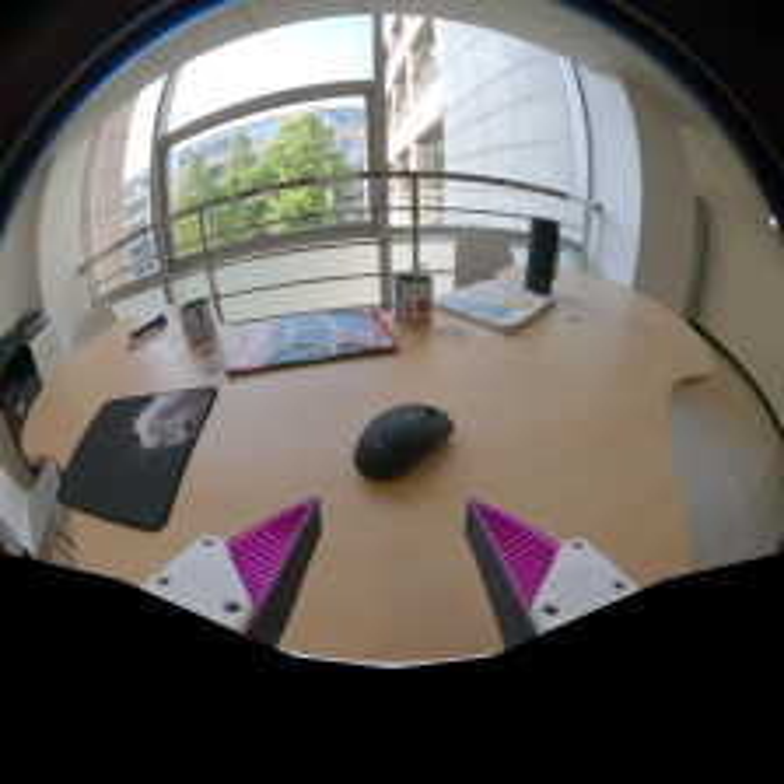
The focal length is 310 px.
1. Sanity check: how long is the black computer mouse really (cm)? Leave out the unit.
9.6
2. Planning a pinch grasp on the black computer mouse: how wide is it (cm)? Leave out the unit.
6.0
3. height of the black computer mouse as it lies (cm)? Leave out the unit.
3.9
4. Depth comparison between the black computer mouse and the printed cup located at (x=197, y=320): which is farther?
printed cup
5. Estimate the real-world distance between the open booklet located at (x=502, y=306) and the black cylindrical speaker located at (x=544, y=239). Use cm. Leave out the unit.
26.6
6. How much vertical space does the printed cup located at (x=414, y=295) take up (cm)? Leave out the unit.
8.6
